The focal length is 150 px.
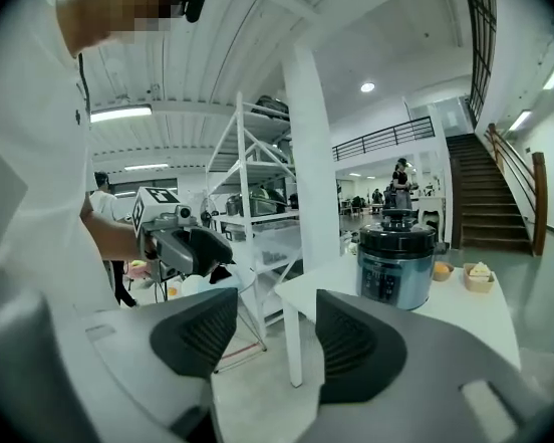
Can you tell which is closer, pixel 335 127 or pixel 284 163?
pixel 284 163

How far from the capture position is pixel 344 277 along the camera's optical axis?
619 millimetres

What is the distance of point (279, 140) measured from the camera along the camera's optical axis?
62.53 inches

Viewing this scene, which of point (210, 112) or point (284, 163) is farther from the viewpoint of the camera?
point (210, 112)

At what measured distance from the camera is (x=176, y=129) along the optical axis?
2523 millimetres

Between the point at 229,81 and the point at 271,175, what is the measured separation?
156.0 centimetres

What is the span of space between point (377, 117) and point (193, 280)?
7757 mm

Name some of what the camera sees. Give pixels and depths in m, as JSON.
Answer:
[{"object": "cooker", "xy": [393, 261], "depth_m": 0.320}]

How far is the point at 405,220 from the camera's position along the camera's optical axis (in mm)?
372

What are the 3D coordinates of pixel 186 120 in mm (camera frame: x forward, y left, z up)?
(2324, 1746, 1929)

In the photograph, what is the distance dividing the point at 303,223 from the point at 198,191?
15.889 ft

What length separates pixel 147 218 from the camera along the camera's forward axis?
0.20 meters

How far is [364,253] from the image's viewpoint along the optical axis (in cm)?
39.5

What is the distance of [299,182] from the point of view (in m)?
1.21

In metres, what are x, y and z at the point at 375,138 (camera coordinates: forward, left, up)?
(5.177, -4.132, 3.478)

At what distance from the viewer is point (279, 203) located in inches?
50.75

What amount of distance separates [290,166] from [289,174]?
0.09 meters

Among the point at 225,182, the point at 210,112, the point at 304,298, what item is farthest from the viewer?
the point at 210,112
